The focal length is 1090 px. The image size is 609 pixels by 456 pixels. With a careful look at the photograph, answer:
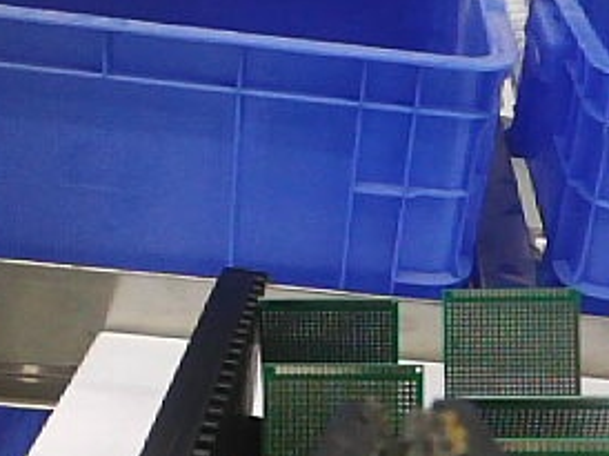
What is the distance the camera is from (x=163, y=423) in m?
0.361

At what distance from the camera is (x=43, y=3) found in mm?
867

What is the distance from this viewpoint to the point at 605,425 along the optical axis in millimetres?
384

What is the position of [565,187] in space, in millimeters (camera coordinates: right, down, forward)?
(151, -23, 625)

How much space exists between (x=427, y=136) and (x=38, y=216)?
216 mm

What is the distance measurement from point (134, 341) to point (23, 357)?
68 millimetres

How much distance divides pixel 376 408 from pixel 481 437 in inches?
0.74

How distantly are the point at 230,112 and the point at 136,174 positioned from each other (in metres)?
0.063

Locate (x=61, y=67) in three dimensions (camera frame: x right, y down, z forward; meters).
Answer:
(-0.122, -0.081, 0.569)

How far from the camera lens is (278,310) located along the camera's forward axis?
457 millimetres

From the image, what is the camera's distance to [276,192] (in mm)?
592

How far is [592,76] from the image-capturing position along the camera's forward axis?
0.577m

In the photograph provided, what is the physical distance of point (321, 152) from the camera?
0.579 meters

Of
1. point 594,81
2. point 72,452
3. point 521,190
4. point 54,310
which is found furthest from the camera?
point 521,190

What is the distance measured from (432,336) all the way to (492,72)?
0.156 meters

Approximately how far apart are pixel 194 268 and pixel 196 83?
10.9cm

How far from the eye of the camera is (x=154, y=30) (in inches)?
21.94

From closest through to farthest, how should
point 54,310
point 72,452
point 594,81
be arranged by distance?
1. point 72,452
2. point 594,81
3. point 54,310

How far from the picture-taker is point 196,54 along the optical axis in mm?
560

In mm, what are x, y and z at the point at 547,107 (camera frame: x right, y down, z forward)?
(160, -79, 710)

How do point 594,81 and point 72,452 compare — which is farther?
point 594,81

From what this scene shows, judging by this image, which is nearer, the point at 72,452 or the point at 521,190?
the point at 72,452
